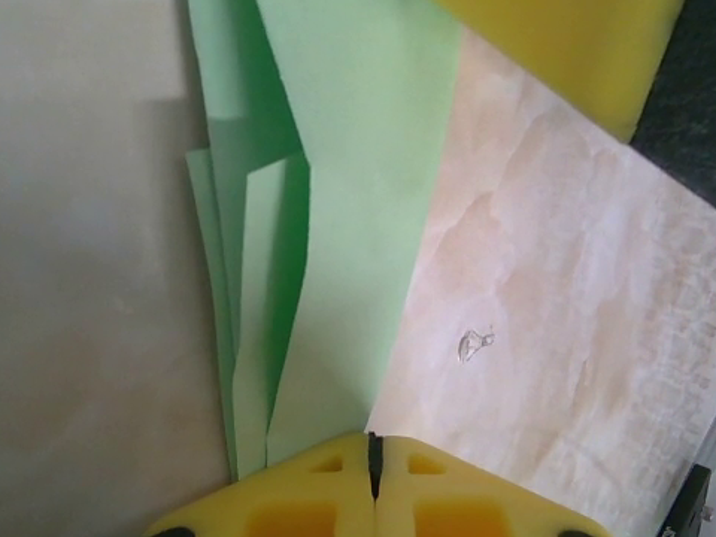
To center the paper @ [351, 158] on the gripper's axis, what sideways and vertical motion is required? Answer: Move the gripper 3 mm to the left and 49 mm up.
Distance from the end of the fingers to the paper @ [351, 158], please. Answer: Close to 50 mm.
